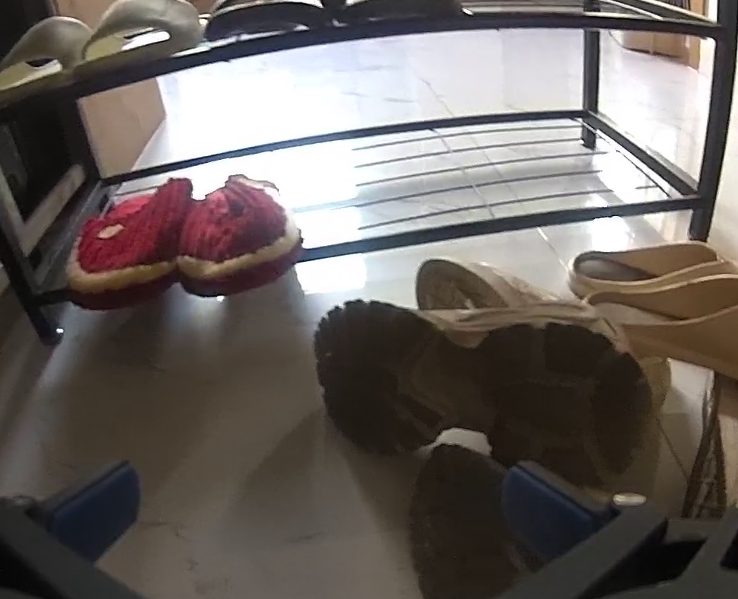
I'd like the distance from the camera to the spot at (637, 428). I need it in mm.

Somewhere near 251 millimeters.

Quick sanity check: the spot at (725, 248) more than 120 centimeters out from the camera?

No

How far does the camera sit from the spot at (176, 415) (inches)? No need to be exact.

Roughly 17 inches.

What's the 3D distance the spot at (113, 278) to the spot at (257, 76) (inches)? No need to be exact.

I get 41 inches.

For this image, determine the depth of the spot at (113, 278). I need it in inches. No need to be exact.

I'd estimate 17 inches.

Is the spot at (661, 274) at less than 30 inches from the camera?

Yes

